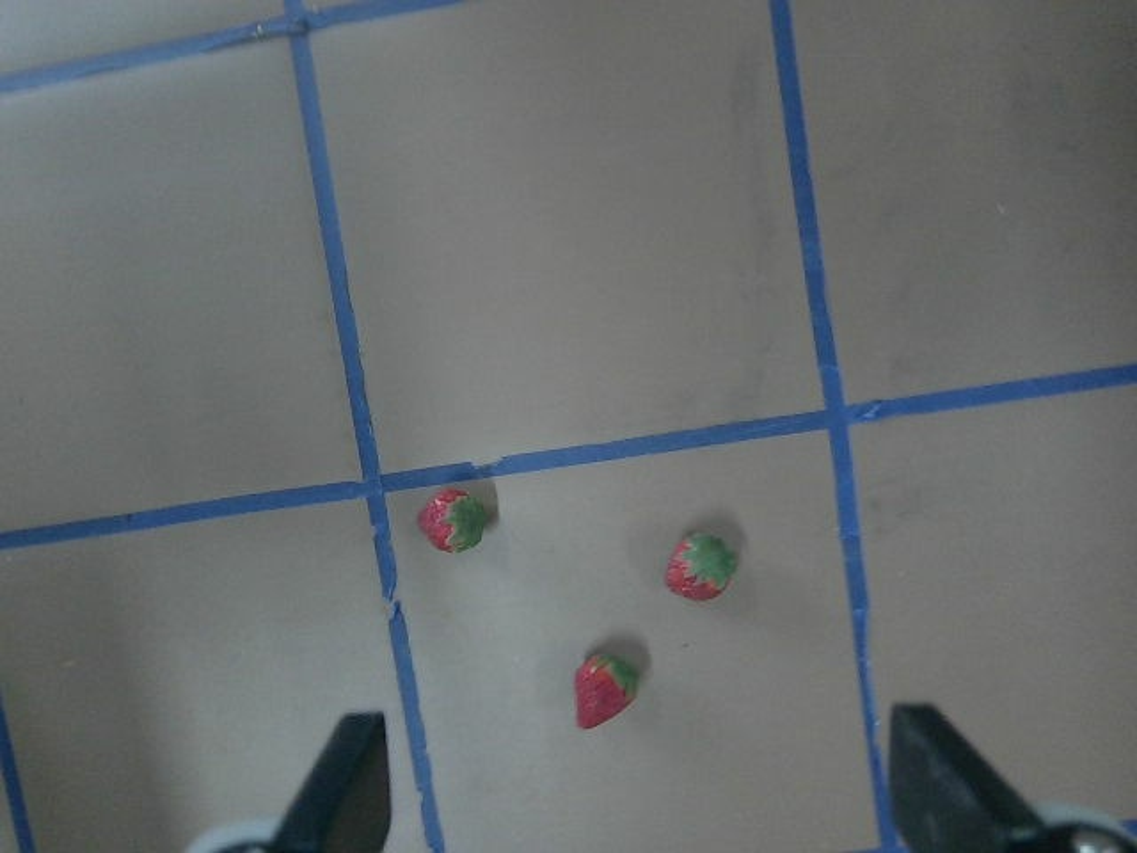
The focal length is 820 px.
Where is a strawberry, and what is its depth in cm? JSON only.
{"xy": [700, 567], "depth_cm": 40.2}
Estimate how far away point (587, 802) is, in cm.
44.8
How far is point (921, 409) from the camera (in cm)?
41.9
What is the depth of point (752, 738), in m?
0.439
